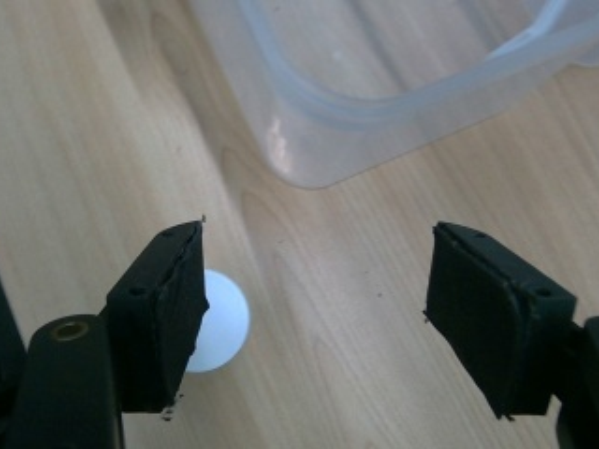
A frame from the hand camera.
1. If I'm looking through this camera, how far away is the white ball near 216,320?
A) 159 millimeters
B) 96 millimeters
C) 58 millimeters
A) 159 millimeters
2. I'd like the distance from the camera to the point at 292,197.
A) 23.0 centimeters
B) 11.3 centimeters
A) 23.0 centimeters
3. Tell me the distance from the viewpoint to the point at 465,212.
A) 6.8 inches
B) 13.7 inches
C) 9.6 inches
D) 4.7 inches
C) 9.6 inches
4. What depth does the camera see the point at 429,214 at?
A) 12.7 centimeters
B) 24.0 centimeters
B) 24.0 centimeters
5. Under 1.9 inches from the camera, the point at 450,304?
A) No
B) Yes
A) No
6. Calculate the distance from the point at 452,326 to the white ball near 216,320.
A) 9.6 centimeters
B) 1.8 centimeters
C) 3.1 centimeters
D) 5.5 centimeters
A) 9.6 centimeters
